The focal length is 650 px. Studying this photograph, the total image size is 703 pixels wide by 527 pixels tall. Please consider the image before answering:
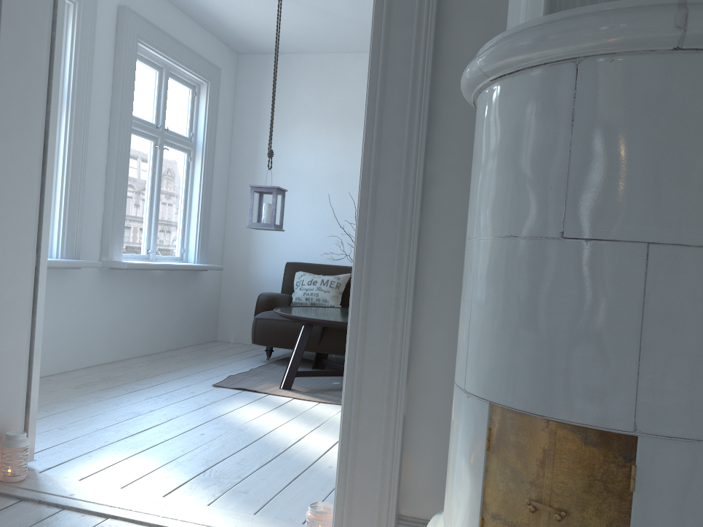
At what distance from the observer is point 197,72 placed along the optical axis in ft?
18.1

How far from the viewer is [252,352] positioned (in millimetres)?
5769

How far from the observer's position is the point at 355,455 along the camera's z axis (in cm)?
178

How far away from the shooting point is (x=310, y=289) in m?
5.57

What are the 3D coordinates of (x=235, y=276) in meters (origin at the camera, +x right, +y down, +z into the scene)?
(-1.13, 0.13, 6.29)

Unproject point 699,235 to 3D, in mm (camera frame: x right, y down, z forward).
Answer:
(561, -44, 1037)

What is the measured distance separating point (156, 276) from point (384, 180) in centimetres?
387

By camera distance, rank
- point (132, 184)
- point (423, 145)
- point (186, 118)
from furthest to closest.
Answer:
1. point (186, 118)
2. point (132, 184)
3. point (423, 145)

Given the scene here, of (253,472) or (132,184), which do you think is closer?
(253,472)

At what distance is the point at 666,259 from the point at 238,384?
3.55 metres

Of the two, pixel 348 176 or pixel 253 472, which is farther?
pixel 348 176

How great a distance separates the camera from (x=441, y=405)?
1.77m

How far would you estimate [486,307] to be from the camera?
126cm

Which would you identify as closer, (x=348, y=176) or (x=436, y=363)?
(x=436, y=363)

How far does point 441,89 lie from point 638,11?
0.78m

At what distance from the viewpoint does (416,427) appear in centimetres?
179

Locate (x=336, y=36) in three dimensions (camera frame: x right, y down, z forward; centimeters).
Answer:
(-13, -197, 563)

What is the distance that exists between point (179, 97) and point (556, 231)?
4.94 metres

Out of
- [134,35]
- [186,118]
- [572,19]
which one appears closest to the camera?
[572,19]

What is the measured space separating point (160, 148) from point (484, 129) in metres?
4.33

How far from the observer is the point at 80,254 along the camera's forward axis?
4.34 metres

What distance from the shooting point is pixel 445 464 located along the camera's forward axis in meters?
1.77

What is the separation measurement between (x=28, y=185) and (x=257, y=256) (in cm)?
390
